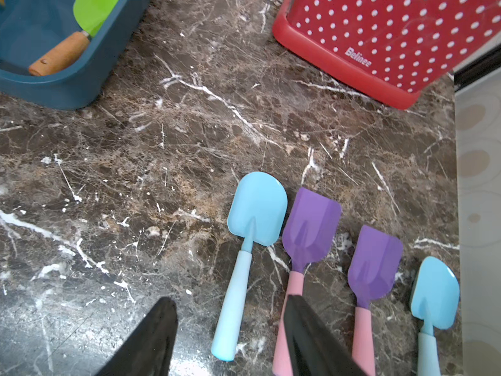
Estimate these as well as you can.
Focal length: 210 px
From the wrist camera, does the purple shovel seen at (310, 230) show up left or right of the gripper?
right

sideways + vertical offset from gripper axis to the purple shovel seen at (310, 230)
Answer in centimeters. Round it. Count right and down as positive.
+10, +8

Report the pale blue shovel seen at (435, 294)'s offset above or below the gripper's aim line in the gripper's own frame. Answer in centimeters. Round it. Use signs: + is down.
+17

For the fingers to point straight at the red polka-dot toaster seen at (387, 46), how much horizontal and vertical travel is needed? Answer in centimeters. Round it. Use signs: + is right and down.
+22, -12

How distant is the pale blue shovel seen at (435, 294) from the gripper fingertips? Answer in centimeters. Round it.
36

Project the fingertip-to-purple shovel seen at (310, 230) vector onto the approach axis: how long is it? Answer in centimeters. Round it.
16

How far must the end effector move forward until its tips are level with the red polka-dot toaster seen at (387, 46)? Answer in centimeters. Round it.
29

